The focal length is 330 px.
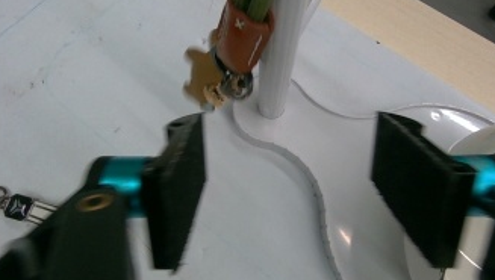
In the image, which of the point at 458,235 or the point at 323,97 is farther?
the point at 323,97

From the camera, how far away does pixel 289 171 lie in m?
0.242

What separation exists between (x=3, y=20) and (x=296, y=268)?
32.0 centimetres

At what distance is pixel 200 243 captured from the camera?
9.01 inches

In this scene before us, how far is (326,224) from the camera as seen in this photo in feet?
0.718

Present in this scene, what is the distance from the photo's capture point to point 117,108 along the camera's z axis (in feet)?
0.854

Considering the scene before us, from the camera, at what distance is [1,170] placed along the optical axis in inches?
9.73

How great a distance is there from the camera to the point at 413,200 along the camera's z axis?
8.5cm

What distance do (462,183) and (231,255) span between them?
0.179m

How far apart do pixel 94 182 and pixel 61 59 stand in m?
0.244

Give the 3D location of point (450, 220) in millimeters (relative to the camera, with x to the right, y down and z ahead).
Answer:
(46, 18, 75)

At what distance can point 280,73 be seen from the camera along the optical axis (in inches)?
7.50

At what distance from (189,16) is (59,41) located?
113 mm

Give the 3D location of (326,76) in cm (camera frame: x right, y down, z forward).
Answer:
(6.5, -5.2, 26.6)

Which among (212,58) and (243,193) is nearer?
(212,58)

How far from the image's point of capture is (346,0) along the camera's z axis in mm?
308

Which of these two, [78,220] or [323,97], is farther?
[323,97]
